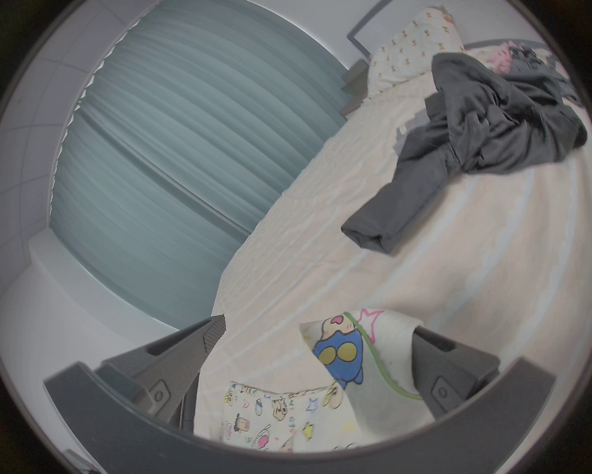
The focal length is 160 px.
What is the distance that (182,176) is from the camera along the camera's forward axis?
40.27 inches

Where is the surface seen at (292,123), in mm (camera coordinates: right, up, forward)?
(-22, 866, 1066)

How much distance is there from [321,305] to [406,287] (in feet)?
0.454

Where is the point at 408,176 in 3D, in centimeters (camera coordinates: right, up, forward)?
(15.0, 8.0, 17.7)

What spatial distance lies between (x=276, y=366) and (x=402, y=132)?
585 millimetres

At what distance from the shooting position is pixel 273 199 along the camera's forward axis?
4.115ft

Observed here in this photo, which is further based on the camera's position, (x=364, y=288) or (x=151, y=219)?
(x=151, y=219)

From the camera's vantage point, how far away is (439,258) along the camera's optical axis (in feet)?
0.476

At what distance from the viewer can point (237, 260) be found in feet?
3.123

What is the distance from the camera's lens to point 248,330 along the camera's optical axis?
388 mm

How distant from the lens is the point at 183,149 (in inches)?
37.49

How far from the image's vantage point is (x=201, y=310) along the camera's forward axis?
5.098 feet

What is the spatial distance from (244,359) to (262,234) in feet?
1.934

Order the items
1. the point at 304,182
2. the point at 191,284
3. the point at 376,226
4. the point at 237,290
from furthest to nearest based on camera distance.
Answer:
the point at 191,284 > the point at 304,182 > the point at 237,290 > the point at 376,226

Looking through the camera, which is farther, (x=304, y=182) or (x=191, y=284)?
(x=191, y=284)

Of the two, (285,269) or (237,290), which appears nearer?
(285,269)

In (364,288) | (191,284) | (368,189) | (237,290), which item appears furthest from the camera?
(191,284)

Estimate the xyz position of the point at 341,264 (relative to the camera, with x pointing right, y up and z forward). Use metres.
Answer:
(0.080, -0.048, 0.273)

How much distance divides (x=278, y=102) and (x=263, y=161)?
48.3cm

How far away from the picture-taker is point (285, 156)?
1.148 m

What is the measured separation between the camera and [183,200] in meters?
1.094

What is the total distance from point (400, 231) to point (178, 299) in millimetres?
2005

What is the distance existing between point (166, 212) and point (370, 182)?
145.7 cm
